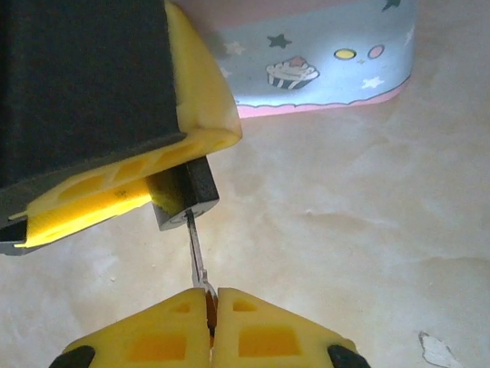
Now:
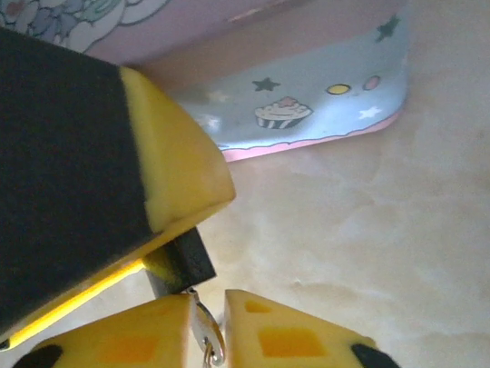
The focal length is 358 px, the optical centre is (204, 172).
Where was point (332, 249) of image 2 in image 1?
[345, 183]
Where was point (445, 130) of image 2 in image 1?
[463, 75]
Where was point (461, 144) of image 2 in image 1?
[477, 89]
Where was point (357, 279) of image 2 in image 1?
[367, 210]
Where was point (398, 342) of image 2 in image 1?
[400, 265]
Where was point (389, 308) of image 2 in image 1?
[394, 235]
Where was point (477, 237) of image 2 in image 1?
[484, 173]
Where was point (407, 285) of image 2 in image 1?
[413, 215]
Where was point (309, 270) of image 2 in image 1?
[321, 201]
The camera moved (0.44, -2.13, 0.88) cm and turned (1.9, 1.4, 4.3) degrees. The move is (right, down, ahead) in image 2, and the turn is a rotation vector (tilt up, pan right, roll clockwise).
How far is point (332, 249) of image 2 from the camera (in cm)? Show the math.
Match in image 1: (345, 183)
Lens distortion: small
Corrected for the turn = (345, 183) rotated by (-1.9, -1.4, -4.3) degrees = (336, 185)
Parallax in y = 185 − 249 = -64 px
Pixels from centre = 185 − 172 = 13 px
Depth = (focal length × move down − pixels from centre × move ahead) / parallax = (358 × (-2.13) − 13 × 0.88) / (-64) = (-762.54 − 11.44) / (-64) = -773.98 / (-64) = 12.1 cm
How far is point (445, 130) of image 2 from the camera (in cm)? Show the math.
Match in image 1: (463, 75)
Lens distortion: small
Corrected for the turn = (463, 75) rotated by (-1.9, -1.4, -4.3) degrees = (440, 71)
Parallax in y = 71 − 130 = -59 px
Pixels from centre = 71 − 172 = -101 px
Depth = (focal length × move down − pixels from centre × move ahead) / parallax = (358 × (-2.13) − (-101) × 0.88) / (-59) = (-762.54 − (-88.88)) / (-59) = -673.66 / (-59) = 11.4 cm
